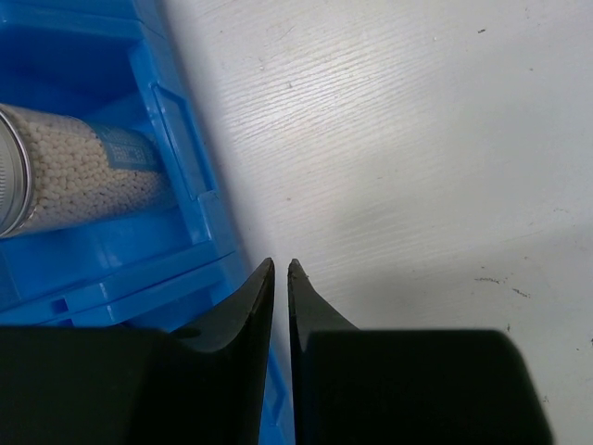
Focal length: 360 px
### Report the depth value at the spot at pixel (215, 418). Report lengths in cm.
Roughly 6.4 centimeters from the viewpoint.

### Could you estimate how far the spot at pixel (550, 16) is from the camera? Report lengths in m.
It's about 0.218 meters away.

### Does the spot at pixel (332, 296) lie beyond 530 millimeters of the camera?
no

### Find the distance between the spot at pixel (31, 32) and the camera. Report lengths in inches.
It's 7.1 inches away.

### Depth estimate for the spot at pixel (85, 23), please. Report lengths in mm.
Estimated at 193 millimeters.

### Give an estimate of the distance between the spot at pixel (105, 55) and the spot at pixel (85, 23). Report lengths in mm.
Somewhere around 25 millimeters.

